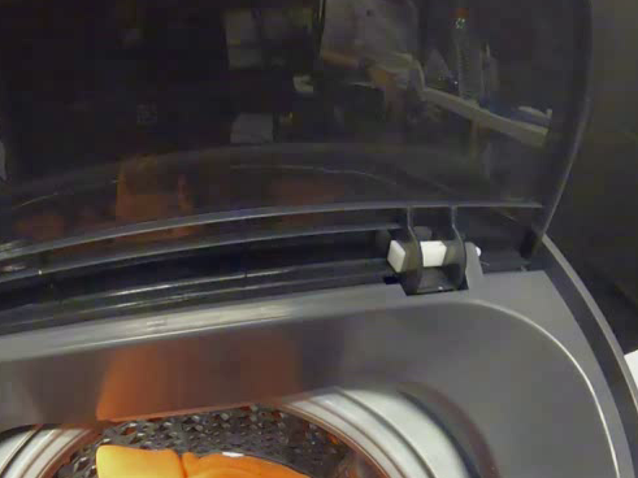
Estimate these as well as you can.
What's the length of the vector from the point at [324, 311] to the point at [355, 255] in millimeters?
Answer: 35 mm
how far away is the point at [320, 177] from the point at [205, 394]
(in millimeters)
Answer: 113 mm
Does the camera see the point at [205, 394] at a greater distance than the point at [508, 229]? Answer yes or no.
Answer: no
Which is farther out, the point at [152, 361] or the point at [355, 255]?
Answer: the point at [355, 255]
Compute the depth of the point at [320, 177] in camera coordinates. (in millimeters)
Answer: 150 mm
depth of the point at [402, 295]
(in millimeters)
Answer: 165 mm
